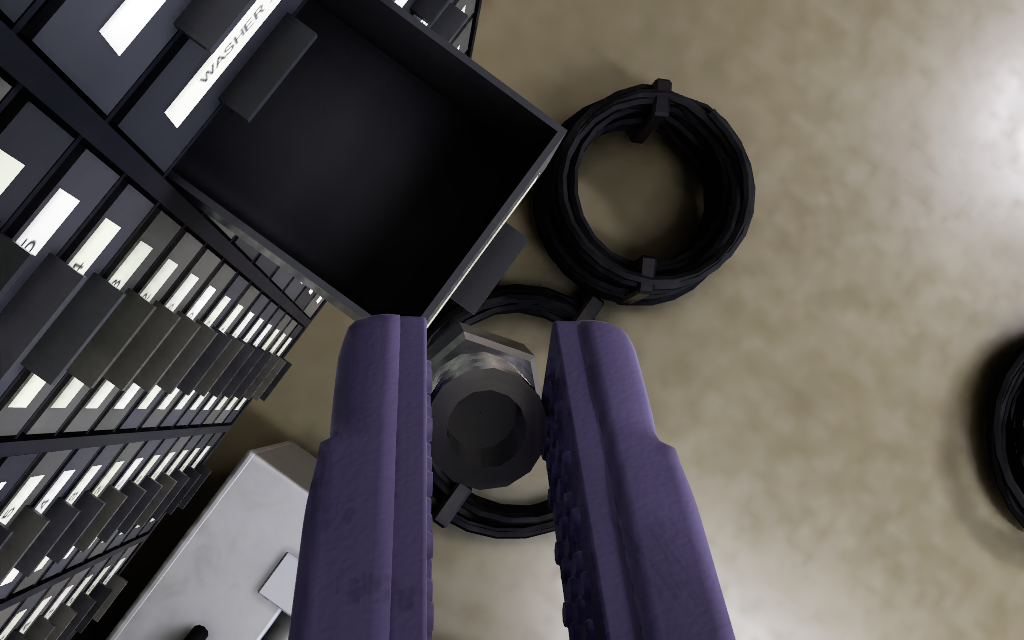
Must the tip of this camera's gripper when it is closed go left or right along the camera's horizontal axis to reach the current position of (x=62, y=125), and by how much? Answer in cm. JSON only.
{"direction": "left", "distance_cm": 13.3}

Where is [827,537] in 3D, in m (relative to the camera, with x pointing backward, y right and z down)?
(-1.425, 0.463, 0.319)

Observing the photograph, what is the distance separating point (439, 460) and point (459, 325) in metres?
0.030

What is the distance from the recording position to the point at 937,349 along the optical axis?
1.471 m

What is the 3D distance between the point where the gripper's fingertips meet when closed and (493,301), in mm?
1224

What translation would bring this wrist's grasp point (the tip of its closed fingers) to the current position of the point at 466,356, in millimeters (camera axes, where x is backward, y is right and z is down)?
(-9, -3, -1)

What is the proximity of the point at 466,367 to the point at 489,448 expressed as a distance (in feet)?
0.049

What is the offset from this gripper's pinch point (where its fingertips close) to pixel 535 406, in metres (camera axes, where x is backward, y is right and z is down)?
(0.005, 0.007, 0.005)

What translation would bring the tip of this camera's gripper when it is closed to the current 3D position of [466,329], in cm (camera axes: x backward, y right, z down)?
(-1.5, -0.3, -0.5)

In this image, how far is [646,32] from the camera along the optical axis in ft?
4.816

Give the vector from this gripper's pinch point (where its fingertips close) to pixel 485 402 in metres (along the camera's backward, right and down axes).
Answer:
(-0.006, 0.000, 0.006)

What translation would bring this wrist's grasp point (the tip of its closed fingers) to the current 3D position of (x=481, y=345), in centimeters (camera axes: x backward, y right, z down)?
(-1.0, -0.1, -0.2)

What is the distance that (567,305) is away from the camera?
54.40 inches

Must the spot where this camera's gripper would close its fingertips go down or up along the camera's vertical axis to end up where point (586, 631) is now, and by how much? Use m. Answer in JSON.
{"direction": "down", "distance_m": 0.024}

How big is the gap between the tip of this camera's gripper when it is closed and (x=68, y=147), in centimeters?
21.8

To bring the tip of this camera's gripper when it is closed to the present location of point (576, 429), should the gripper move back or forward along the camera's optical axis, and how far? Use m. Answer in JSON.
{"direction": "back", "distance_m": 0.021}

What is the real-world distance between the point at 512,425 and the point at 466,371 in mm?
16

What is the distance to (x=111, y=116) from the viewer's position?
30.6 centimetres

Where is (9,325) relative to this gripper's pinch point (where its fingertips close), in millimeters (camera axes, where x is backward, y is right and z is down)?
(-196, -165, -4)

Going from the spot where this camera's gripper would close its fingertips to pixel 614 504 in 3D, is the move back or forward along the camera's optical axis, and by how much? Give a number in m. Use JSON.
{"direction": "back", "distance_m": 0.029}
